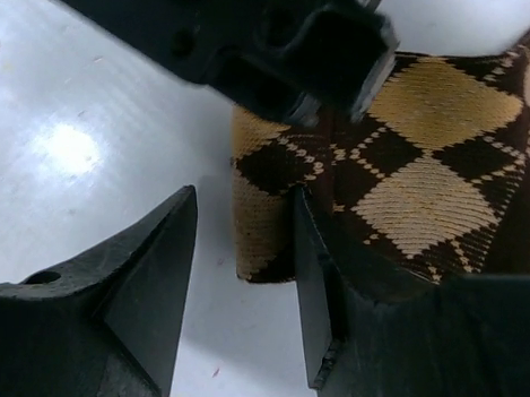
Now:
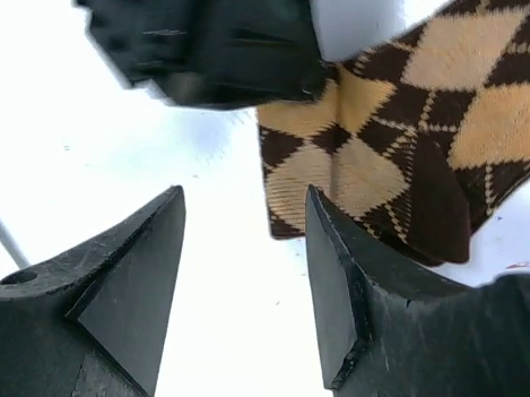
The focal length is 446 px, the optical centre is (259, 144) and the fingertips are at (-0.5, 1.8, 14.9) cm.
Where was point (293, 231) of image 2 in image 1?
[266, 274]
